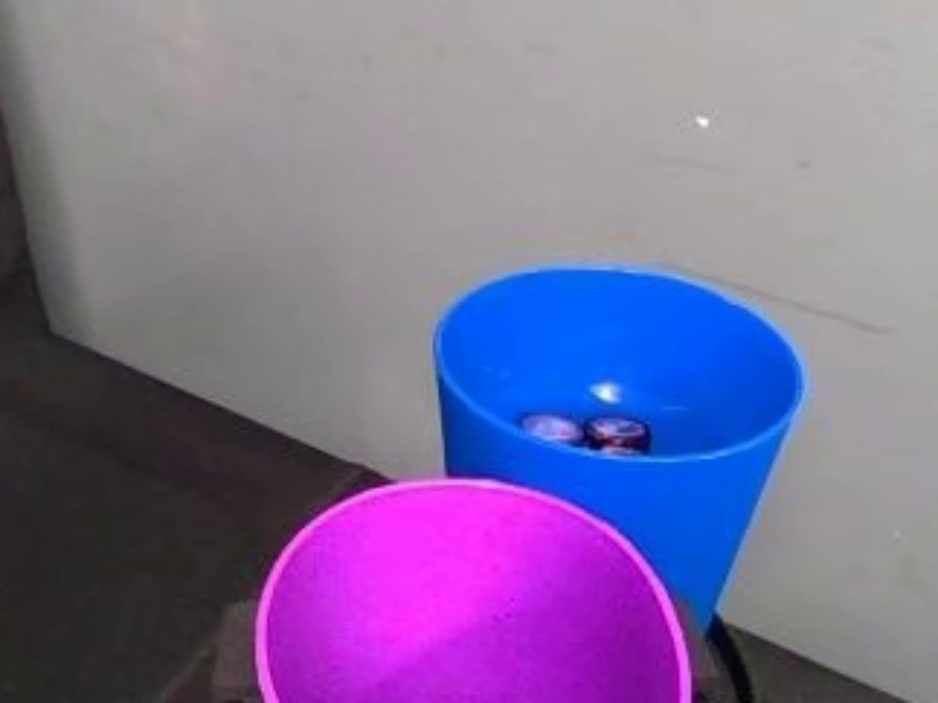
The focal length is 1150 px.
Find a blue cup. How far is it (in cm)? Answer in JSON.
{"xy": [579, 344], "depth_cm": 22.7}
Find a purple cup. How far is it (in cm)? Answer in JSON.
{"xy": [474, 672], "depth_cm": 16.7}
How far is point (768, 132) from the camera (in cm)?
56.6
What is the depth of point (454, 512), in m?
0.16
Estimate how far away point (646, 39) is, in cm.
58.0
